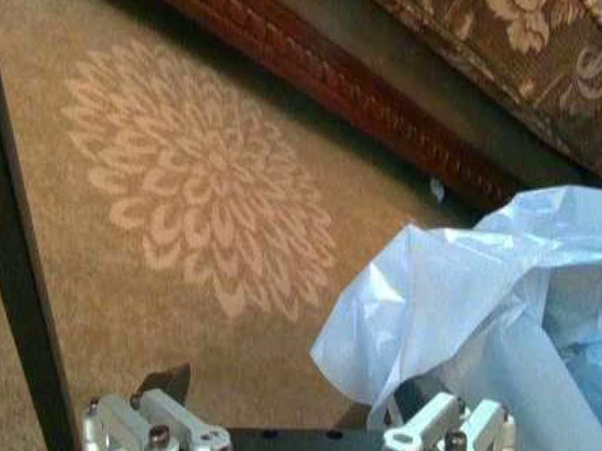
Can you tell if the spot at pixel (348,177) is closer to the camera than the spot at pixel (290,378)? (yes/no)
No
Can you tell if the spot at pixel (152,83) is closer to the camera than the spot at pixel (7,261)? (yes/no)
No
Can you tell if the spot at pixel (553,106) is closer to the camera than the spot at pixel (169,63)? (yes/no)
No
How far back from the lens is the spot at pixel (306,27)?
76.1 cm
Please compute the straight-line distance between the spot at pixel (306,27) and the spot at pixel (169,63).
23.6 cm
